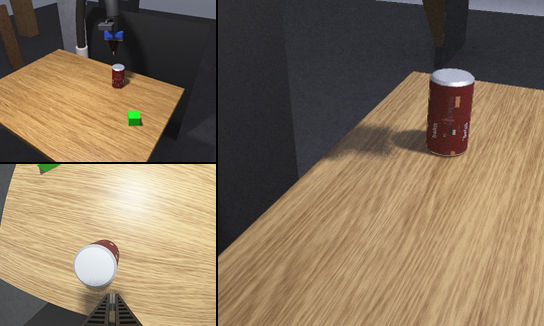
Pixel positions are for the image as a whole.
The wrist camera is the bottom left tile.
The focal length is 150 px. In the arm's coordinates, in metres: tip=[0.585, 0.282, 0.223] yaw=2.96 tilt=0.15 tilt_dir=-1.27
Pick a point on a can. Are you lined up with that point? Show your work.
Can: at (96, 263)
Going straight down, the gripper lands at: (118, 263)
Error right in the image: about -0.026 m
Error up in the image: about 0.027 m
Image right, in the arm's axes = (cos(yaw), sin(yaw)) = (cos(2.96), sin(2.96)) = (-0.984, 0.181)
Image up, in the arm's axes = (-sin(yaw), cos(yaw)) = (-0.181, -0.984)
Move = error right * image right + error up * image up = -0.026 * (-0.984, 0.181) + 0.027 * (-0.181, -0.984) = (0.021, -0.031) m
Goal = tip + move = (0.585, 0.282) + (0.021, -0.031) = (0.606, 0.251) m
Length of the move = sqrt(0.021^2 + (-0.031)^2) = 0.037 m
Lined up (within 0.02 m)? 0.037 >= 0.02, so no
